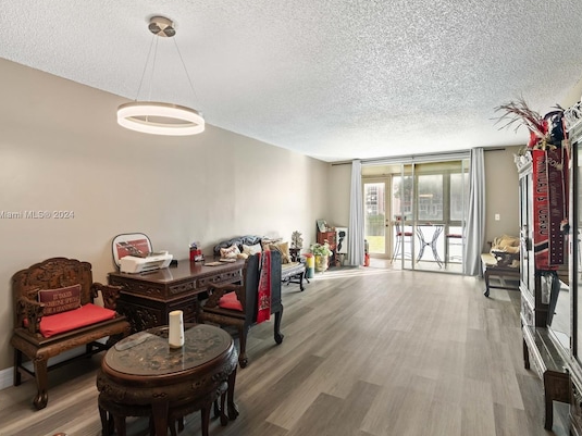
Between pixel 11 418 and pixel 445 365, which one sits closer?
pixel 11 418

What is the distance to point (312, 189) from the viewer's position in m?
7.62

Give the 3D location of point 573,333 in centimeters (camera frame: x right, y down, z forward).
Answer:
(168, 68, 186)

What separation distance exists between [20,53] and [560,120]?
417 centimetres

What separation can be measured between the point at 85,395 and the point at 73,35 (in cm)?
274

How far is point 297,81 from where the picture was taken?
2971mm

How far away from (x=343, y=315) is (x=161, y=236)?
264 centimetres

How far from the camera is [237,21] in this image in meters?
2.00

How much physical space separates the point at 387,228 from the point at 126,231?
22.6 feet

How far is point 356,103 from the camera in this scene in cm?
362

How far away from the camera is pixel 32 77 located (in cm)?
262

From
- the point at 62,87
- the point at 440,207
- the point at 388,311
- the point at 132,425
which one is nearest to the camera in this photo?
the point at 132,425

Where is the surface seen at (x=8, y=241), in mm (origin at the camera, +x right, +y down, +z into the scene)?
(-2399, 202, 2507)

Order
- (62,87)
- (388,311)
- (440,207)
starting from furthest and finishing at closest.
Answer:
1. (440,207)
2. (388,311)
3. (62,87)

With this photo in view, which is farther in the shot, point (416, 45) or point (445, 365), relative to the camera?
point (445, 365)

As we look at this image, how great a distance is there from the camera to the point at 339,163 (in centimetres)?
825

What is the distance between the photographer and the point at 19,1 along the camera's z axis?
1.78m

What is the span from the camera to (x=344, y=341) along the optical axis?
11.2 ft

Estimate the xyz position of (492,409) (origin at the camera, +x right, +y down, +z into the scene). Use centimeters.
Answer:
(146, 139, 227)

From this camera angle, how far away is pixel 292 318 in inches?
164

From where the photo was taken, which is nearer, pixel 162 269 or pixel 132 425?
pixel 132 425

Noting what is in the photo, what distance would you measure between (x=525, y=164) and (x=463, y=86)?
0.97m

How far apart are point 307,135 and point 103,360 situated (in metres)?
4.28
